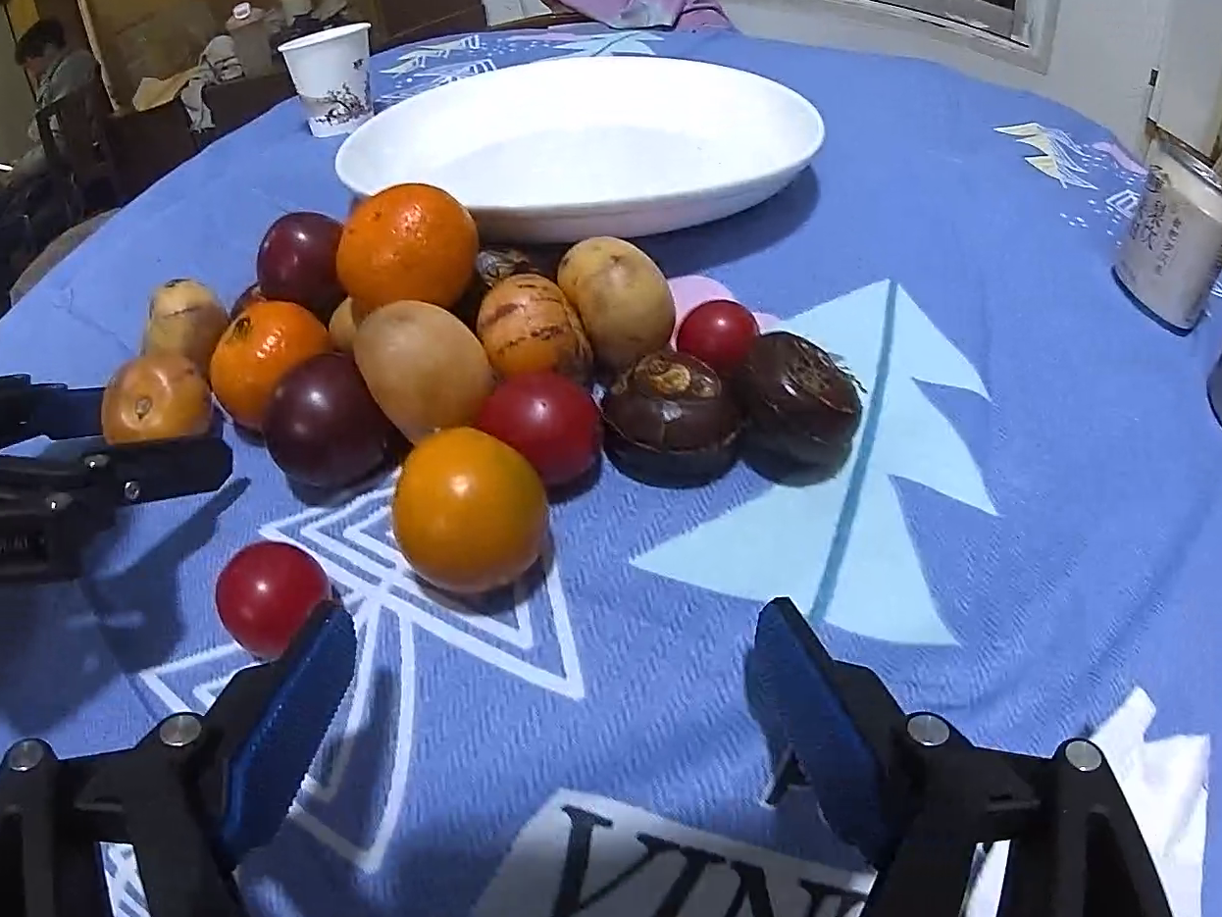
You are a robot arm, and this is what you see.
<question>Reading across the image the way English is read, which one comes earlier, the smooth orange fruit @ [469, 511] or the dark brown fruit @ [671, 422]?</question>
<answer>the smooth orange fruit</answer>
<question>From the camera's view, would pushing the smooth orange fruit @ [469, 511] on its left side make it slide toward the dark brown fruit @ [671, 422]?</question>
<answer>yes</answer>
